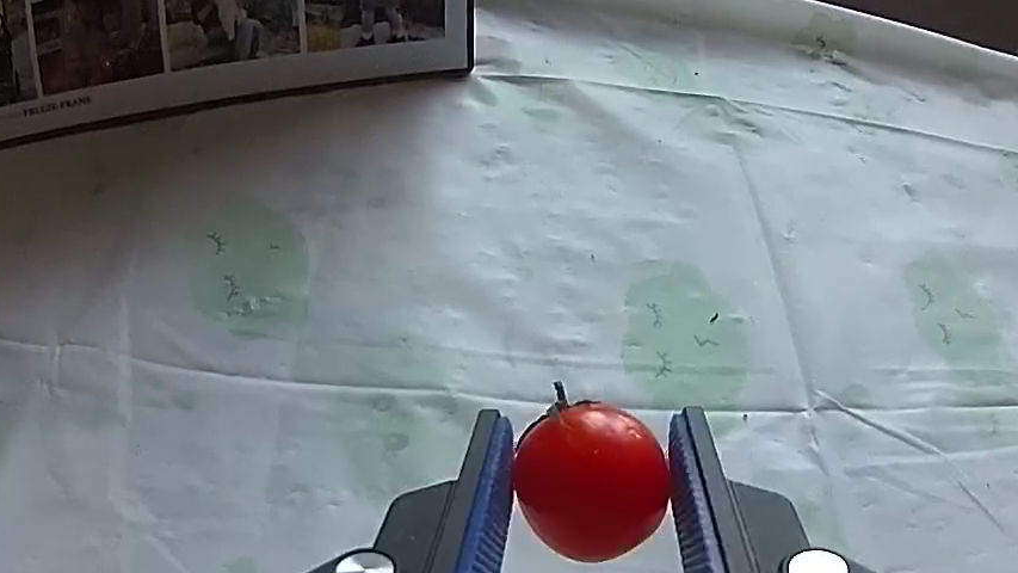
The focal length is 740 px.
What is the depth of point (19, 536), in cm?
14.8
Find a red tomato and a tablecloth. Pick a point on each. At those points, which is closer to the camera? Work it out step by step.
Red tomato: pixel (593, 480), depth ≈ 11.7 cm
Tablecloth: pixel (361, 267), depth ≈ 24.8 cm
Depths: 11.7 < 24.8
Closer to the camera: red tomato
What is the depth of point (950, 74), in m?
0.458
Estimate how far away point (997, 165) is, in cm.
38.1
